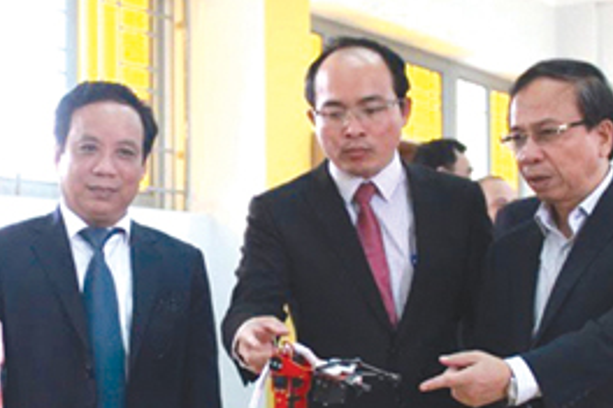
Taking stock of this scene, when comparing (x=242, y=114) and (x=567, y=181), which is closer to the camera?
(x=567, y=181)

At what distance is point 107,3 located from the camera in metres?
6.02

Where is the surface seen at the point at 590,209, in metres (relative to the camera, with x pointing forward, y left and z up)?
(2.61, -0.55, -0.01)

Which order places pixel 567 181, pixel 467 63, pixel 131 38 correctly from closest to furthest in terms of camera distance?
pixel 567 181, pixel 131 38, pixel 467 63

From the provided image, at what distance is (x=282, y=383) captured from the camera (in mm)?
1996

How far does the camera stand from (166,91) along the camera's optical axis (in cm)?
640

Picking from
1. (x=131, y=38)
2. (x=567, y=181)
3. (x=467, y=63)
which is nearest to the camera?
(x=567, y=181)

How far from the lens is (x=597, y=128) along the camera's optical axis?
262cm

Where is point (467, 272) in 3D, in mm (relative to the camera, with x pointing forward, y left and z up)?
(2827, -343, -148)

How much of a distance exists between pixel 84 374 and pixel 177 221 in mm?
3321

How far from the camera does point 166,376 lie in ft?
9.49

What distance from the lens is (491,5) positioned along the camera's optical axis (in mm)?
9640

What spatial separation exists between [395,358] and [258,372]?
0.62 metres

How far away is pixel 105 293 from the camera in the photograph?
284 centimetres

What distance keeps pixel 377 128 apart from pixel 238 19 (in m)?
3.65

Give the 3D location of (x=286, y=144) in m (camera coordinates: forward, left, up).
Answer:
(6.28, 0.10, 0.28)

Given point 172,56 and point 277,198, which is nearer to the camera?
point 277,198

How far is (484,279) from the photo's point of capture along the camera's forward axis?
2.75 metres

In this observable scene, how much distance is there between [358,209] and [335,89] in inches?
10.8

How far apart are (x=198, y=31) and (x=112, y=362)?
12.6 ft

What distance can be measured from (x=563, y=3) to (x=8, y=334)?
8.74 metres

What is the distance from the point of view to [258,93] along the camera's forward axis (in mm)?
6178

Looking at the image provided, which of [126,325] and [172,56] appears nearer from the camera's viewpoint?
[126,325]
